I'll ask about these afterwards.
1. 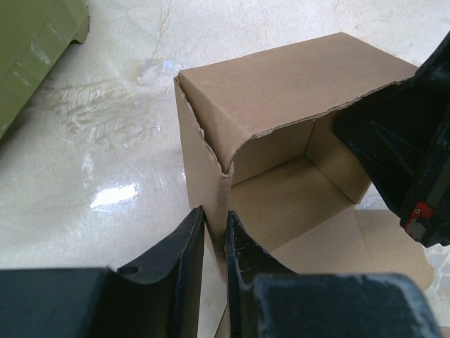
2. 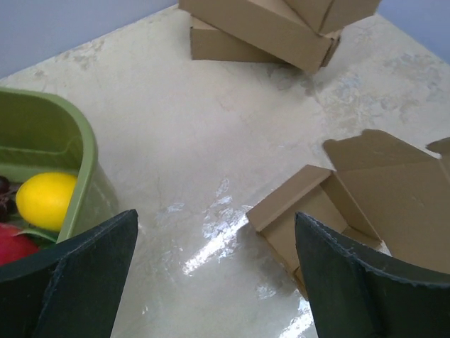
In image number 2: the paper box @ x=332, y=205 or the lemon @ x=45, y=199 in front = The lemon
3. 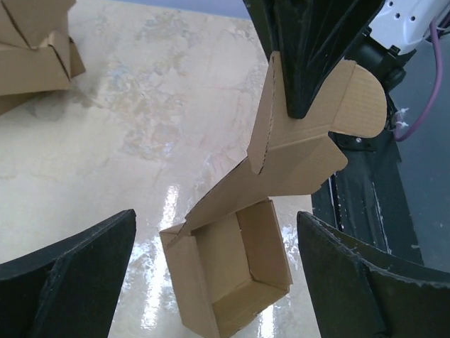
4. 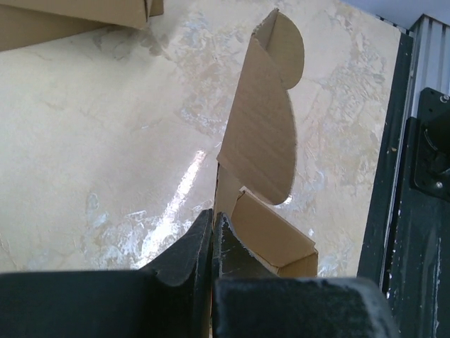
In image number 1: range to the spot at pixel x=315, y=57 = 123 mm
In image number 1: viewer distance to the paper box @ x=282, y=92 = 107 mm
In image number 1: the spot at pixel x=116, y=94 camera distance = 234 mm
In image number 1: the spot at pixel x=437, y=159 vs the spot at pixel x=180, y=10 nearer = The spot at pixel x=437, y=159
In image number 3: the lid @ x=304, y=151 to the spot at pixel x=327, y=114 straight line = 33 mm
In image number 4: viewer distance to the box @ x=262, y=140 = 114 mm
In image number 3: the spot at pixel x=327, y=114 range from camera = 213 mm
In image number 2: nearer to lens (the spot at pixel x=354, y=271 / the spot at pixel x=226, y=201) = The spot at pixel x=354, y=271
